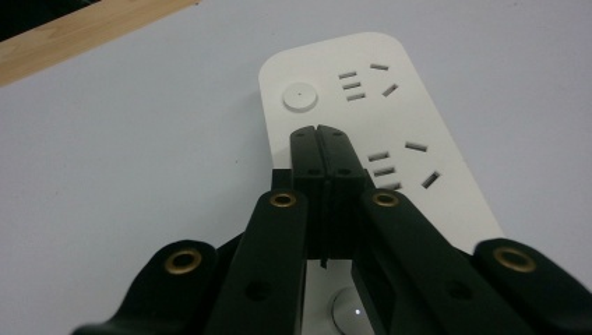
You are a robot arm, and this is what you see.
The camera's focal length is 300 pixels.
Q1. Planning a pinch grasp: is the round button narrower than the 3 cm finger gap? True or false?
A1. True.

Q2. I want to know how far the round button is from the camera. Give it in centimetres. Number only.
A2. 12.6

